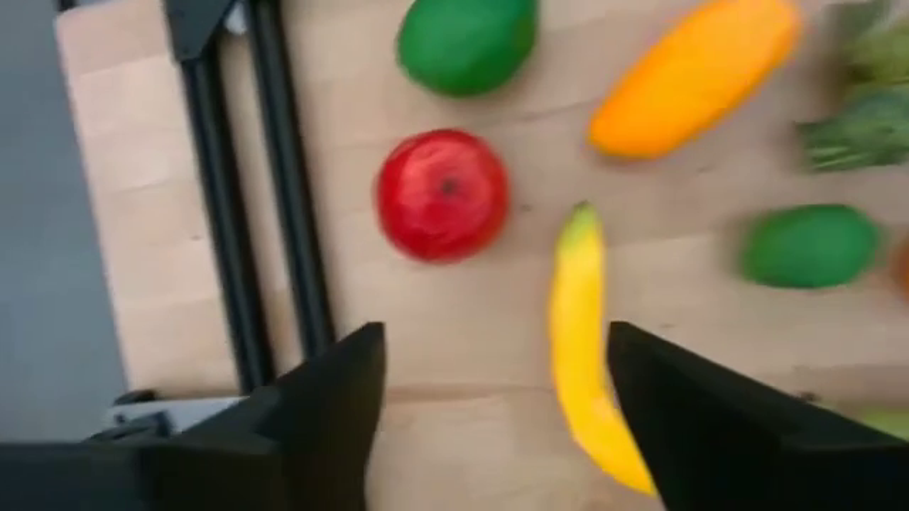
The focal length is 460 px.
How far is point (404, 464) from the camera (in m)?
0.340
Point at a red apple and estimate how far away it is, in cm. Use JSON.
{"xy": [443, 182], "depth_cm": 24.1}
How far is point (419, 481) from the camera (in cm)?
33.9
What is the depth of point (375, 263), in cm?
32.6
